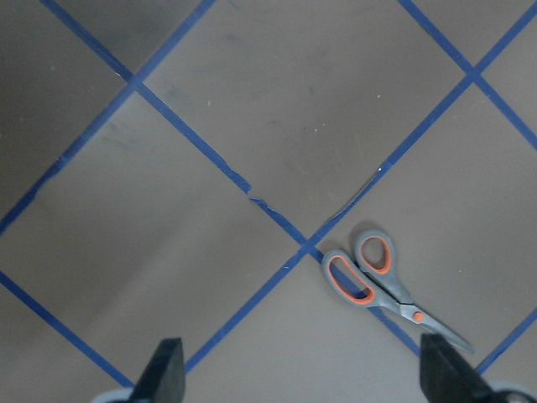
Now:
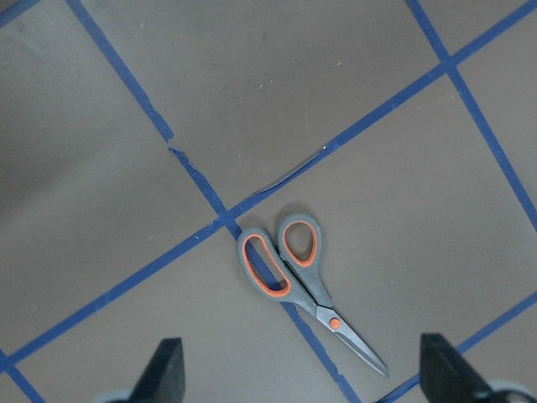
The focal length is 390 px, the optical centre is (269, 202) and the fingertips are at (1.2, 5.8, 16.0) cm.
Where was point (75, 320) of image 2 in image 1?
[201, 355]
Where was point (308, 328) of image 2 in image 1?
[395, 324]
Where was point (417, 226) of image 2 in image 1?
[473, 218]
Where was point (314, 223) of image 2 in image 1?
[384, 235]
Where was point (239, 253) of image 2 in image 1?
[325, 274]
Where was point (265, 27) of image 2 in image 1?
[310, 80]
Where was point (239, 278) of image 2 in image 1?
[329, 294]
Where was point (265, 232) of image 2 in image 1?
[343, 252]
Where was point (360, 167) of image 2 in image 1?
[413, 179]
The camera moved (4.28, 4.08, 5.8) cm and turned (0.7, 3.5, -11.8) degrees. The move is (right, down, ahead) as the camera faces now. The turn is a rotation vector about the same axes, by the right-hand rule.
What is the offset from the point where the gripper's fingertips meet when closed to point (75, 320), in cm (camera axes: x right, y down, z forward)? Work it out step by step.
In image 1: (201, 355)
Lens distortion: small
Without the rotation = (201, 355) rotated by (-0.7, -3.5, 11.8) degrees = (145, 343)
Parallax in x = 145 − 75 = 70 px
Pixels from centre = 145 − 269 = -124 px
Depth = (focal length × move right − pixels from centre × move ahead) ÷ parallax = (390 × 4.28 − (-124) × 5.8) ÷ 70 = (1669.2 − (-719.2)) ÷ 70 = 2388.4 ÷ 70 = 34.1 cm
Right of the camera = (x − centre x) × depth ÷ focal length = (75 − 269) × 34.1 ÷ 390 = -17.0 cm
Down from the camera = (y − centre y) × depth ÷ focal length = (320 − 202) × 34.1 ÷ 390 = 10.3 cm
From the fingertips = (right, down, depth) − fingertips = (-17.0, 10.3, 34.1) − (1.2, 5.8, 16.0) = (-18.2, 4.5, 18.1) cm
If I closed now, would that point be between the fingertips? no
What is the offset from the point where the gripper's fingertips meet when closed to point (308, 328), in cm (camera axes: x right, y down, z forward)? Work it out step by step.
In image 1: (395, 324)
Lens distortion: small
Without the rotation = (395, 324) rotated by (-0.7, -3.5, 11.8) degrees = (342, 348)
Parallax in x = 342 − 308 = 34 px
Pixels from centre = 342 − 269 = 73 px
Depth = (focal length × move right − pixels from centre × move ahead) ÷ parallax = (390 × 4.28 − 73 × 5.8) ÷ 34 = (1669.2 − 423.4) ÷ 34 = 1245.8 ÷ 34 = 36.6 cm
Right of the camera = (x − centre x) × depth ÷ focal length = (308 − 269) × 36.6 ÷ 390 = 3.7 cm
Down from the camera = (y − centre y) × depth ÷ focal length = (328 − 202) × 36.6 ÷ 390 = 11.8 cm
From the fingertips = (right, down, depth) − fingertips = (3.7, 11.8, 36.6) − (1.2, 5.8, 16.0) = (2.5, 6.0, 20.6) cm
If I closed now, would that point be between the fingertips? no
